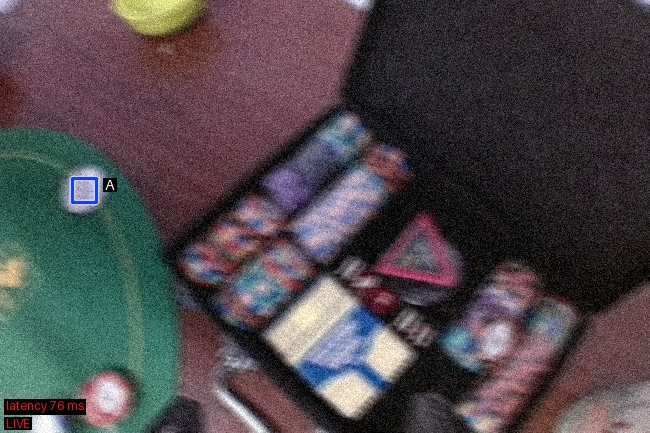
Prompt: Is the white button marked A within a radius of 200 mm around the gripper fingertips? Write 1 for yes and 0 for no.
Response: 0

